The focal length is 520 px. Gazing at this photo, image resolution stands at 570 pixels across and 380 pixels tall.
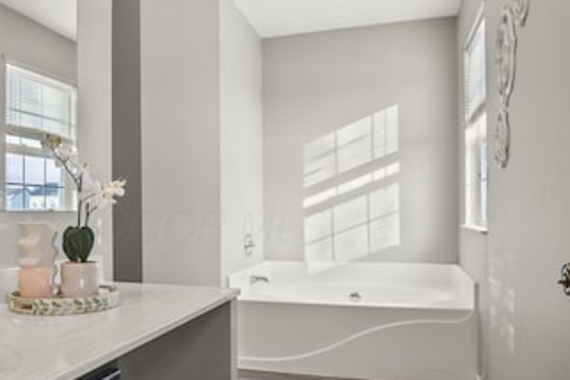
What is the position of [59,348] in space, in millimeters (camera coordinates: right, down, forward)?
(-468, 330, 1011)

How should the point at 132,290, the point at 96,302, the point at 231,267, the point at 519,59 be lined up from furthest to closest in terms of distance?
the point at 231,267, the point at 519,59, the point at 132,290, the point at 96,302

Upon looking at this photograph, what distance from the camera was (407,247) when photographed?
4.50 meters

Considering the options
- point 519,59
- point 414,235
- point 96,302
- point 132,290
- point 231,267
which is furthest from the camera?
point 414,235

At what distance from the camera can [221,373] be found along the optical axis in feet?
5.81

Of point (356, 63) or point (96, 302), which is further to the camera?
point (356, 63)

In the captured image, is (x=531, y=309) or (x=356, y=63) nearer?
(x=531, y=309)

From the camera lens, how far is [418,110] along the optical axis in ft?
15.0

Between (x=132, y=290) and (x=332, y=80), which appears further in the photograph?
(x=332, y=80)

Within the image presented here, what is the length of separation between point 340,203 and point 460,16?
1687 millimetres

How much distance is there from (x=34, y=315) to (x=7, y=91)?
69 centimetres

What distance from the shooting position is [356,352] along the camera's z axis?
11.0 feet

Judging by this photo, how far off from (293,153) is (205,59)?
142cm

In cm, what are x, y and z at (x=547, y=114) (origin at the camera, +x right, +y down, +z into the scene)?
(82, -23, 182)

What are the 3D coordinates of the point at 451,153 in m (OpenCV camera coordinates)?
(1.31, -0.28, 4.49)

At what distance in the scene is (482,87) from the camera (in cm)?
345

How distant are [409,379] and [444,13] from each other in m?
2.82

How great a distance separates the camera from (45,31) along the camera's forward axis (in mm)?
1676

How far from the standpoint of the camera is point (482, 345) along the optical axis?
124 inches

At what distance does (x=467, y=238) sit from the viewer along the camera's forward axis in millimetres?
3862

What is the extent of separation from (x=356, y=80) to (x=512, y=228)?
2.61 m

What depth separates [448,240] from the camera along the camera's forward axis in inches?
175

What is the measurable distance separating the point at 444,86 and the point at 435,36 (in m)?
0.41
